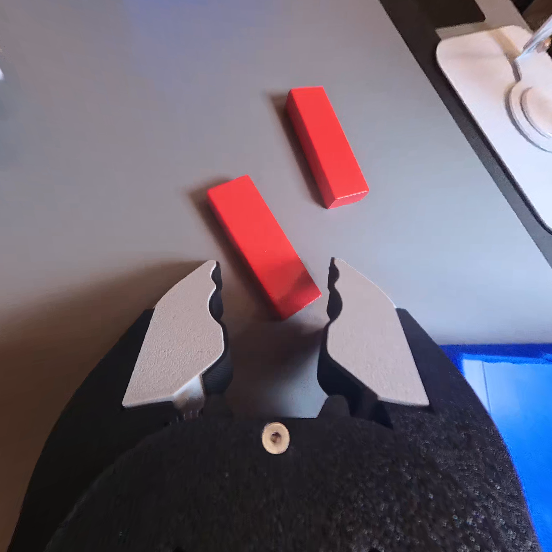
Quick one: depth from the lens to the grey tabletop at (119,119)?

That's 15.4 cm.

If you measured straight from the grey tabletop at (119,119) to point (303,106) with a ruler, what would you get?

Approximately 12.6 cm.

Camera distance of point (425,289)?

Roughly 17.2 cm from the viewpoint.

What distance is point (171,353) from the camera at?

It's 7.3 cm away.

